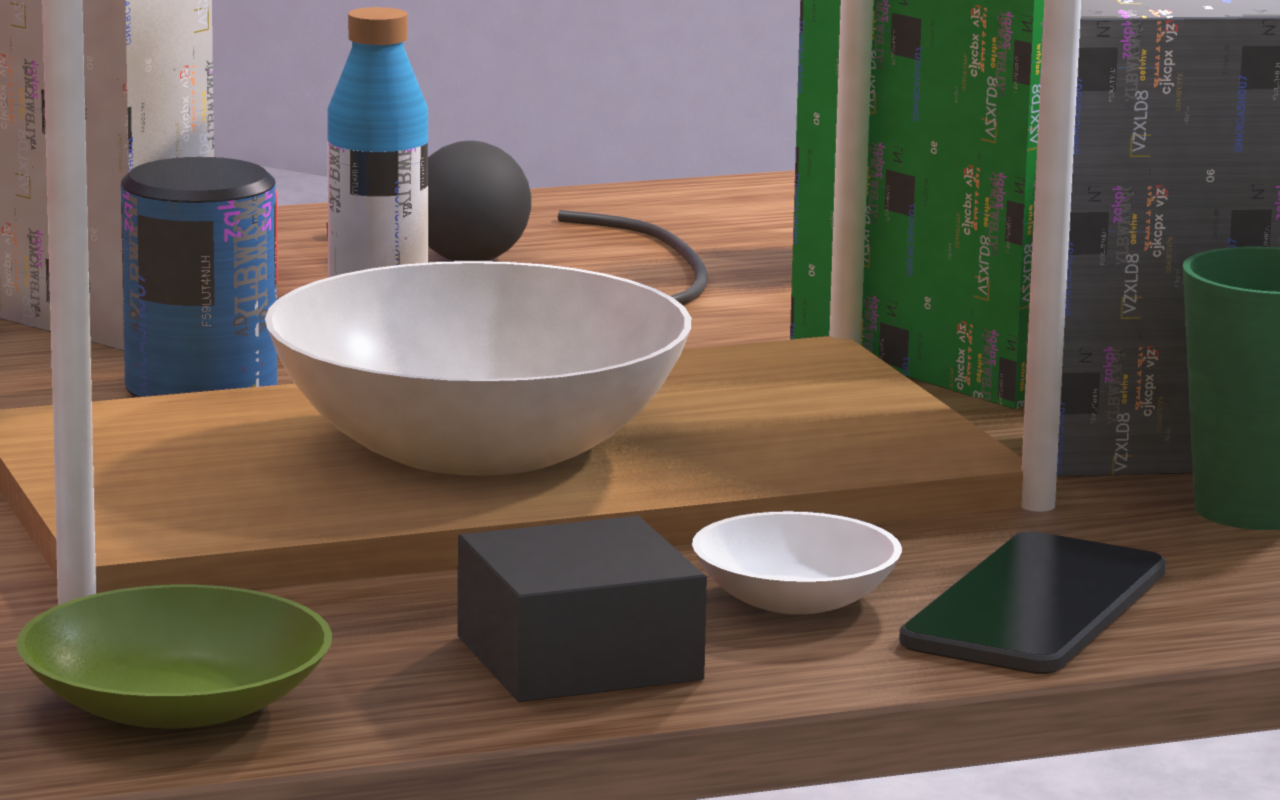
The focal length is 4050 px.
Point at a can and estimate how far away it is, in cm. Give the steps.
Location: (198, 275)
Opposite edges: (198, 157), (200, 391)
Apparent span = sqrt((200 - 198)**2 + (391 - 157)**2) = 234 px
Actual span ~ 11.5 cm
Distance = focal length * actual span / apparent span = 4050 * 11.5 / 234 = 199.0 cm
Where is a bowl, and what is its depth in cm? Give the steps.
Location: (478, 343)
Opposite edges: (285, 368), (671, 368)
Apparent span = 671 - 285 = 386 px
Actual span ~ 17.1 cm
Distance = focal length * actual span / apparent span = 4050 * 17.1 / 386 = 179.4 cm
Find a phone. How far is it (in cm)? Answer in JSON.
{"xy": [1033, 602], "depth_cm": 169.5}
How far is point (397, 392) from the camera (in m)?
1.75
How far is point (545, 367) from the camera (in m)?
1.91
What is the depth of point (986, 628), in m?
1.66
